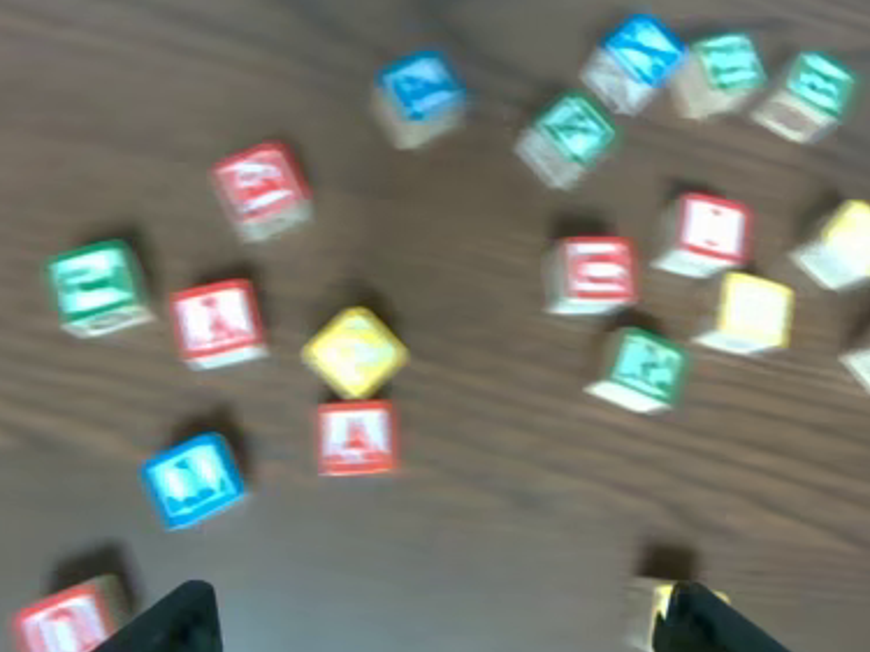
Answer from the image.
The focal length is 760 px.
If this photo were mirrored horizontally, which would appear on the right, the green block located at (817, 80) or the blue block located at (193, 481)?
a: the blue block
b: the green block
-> a
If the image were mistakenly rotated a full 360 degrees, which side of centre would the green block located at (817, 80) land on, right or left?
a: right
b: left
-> a
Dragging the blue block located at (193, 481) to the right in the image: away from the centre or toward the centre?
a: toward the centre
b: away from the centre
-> a
